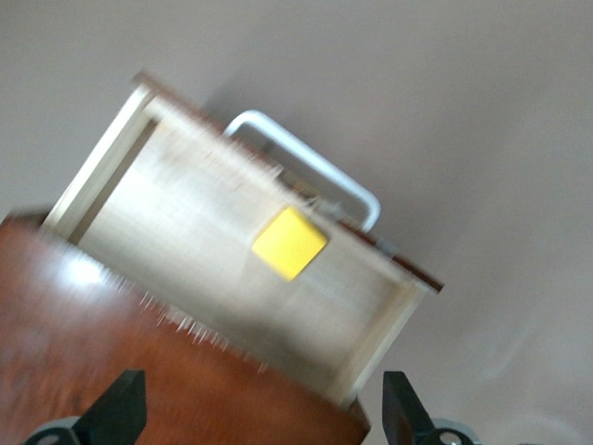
[request] Which of the spot at (26, 232) and the spot at (231, 90) is at the front, depth-wise?
[A] the spot at (26, 232)
[B] the spot at (231, 90)
[reply] [A]
[request] The spot at (40, 352) is it farther from camera than the spot at (87, 138)?
[A] Yes
[B] No
[reply] [B]
[request] Please determine how far apart the spot at (515, 101) and the spot at (40, 352) are.
[A] 162.2 cm
[B] 263.9 cm
[C] 99.8 cm
[D] 61.3 cm
[reply] [D]
[request] What's the z-distance of the spot at (583, 329) from the camera?
[A] 268.5 cm
[B] 126.7 cm
[C] 59.8 cm
[reply] [C]
[request] What's the camera depth reading for the spot at (515, 101)?
[A] 34.2 cm
[B] 55.1 cm
[reply] [B]
[request] Can you tell how far the spot at (422, 17) is from the camera?
[A] 52.5 cm
[B] 29.2 cm
[C] 16.3 cm
[reply] [A]
[request] How far is the spot at (26, 232) from the spot at (87, 138)?
[A] 4.9 cm
[B] 2.2 cm
[C] 10.6 cm
[D] 23.2 cm
[reply] [D]
